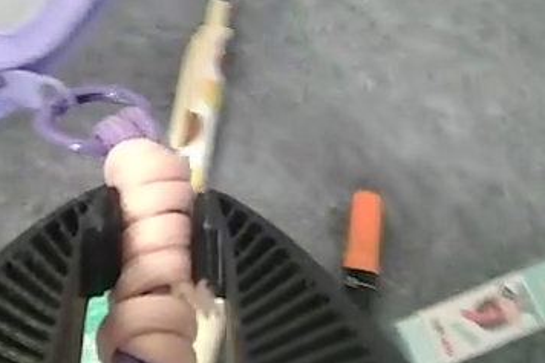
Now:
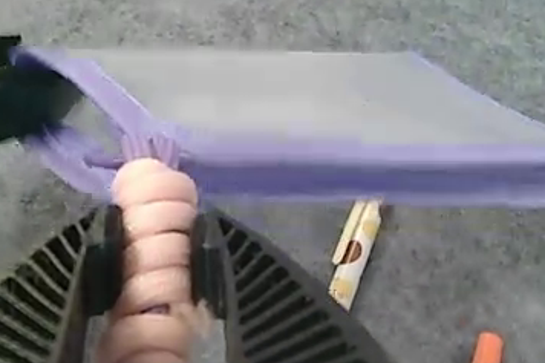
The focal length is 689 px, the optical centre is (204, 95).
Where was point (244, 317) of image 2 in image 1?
on the gripper
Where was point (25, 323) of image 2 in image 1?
on the gripper
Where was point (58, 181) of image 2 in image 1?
out of view
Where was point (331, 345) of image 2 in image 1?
on the gripper
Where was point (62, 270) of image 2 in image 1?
on the gripper
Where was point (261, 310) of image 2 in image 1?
on the gripper
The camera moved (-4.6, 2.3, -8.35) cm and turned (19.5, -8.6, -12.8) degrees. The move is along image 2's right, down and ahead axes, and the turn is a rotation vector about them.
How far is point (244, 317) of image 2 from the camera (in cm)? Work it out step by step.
Same point in image 1: it moves with the camera, so can't triangulate
Depth ≈ 9.8 cm
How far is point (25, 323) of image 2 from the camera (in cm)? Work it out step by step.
Same point in image 1: it moves with the camera, so can't triangulate
Depth ≈ 9.5 cm
